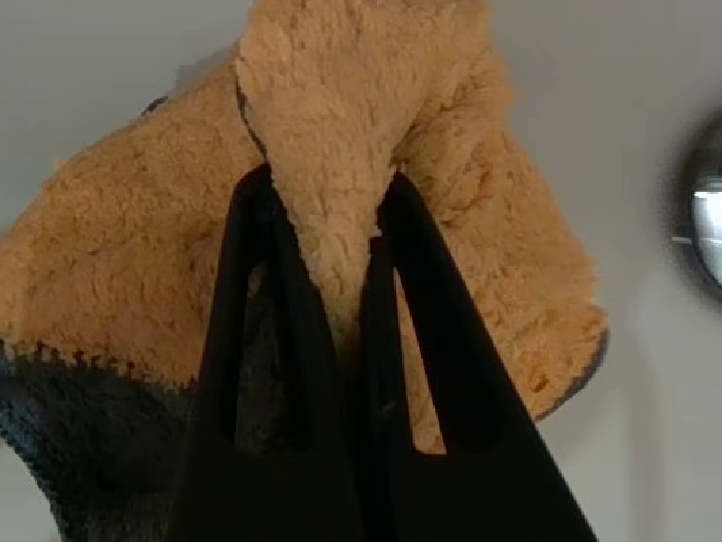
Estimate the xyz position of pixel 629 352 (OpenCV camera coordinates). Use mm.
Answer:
(75, 23, 264)

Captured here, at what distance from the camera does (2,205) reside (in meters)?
0.21

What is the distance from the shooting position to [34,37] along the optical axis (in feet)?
0.70

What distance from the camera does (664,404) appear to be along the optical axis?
268 millimetres

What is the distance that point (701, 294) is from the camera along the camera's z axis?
267 mm

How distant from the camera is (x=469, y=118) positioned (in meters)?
0.13

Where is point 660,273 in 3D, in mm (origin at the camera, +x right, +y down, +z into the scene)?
(84, 0, 263)

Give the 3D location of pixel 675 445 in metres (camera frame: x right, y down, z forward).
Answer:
(0.089, 0.050, 0.270)

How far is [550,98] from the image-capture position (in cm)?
25.3

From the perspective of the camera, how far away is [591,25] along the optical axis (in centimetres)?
25.4

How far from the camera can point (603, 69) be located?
0.26m

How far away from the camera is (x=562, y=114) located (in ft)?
0.83
